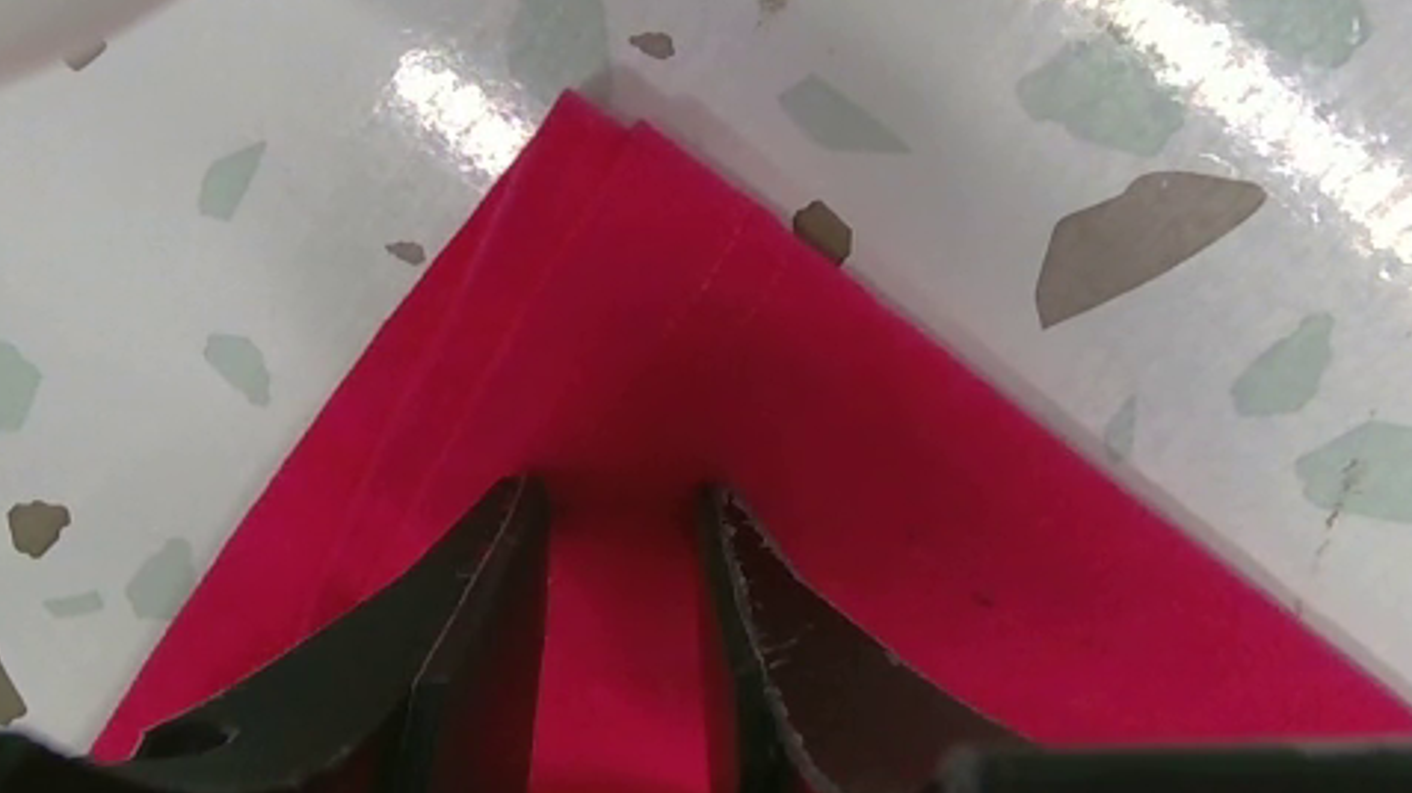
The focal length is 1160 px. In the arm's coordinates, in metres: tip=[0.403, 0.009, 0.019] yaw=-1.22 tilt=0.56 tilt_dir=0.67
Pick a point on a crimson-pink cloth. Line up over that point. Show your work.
Crimson-pink cloth: at (626, 335)
Spot straight below the gripper: (623, 494)
Gap right in the picture ~ 0.000 m
Gap up in the picture ~ 0.021 m
Picture right, in the arm's axes = (cos(yaw), sin(yaw)) = (cos(-1.22), sin(-1.22)) = (0.344, -0.939)
Picture up, in the arm's axes = (-sin(yaw), cos(yaw)) = (0.939, 0.344)
Move = gap right * picture right + gap up * picture up = 0.000 * (0.344, -0.939) + 0.021 * (0.939, 0.344) = (0.020, 0.007) m
New position = tip + move = (0.403, 0.009) + (0.020, 0.007) = (0.423, 0.016) m
Length of the move = sqrt(0.020**2 + 0.007**2) = 0.021 m
Already lined up (within 0.02 m)? 0.021 >= 0.02, so no
